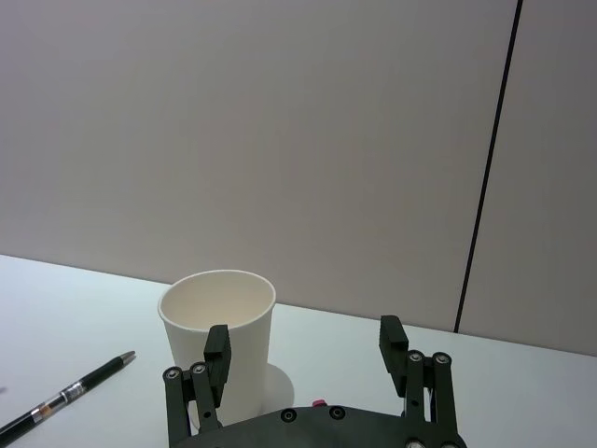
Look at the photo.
Comparing the spot at (88, 98) with the spot at (348, 30), the object at greater depth is the spot at (88, 98).
The spot at (302, 78) sits 37 centimetres from the camera.
The spot at (196, 88) lies at a distance from the spot at (15, 324) of about 35 centimetres.
In the depth comparison of the spot at (160, 103) and the spot at (81, 175), the closer one is the spot at (160, 103).
Along the camera's viewing axis, the spot at (196, 88) is 40 centimetres out.
From the lens, the spot at (15, 324) is about 43 centimetres away.
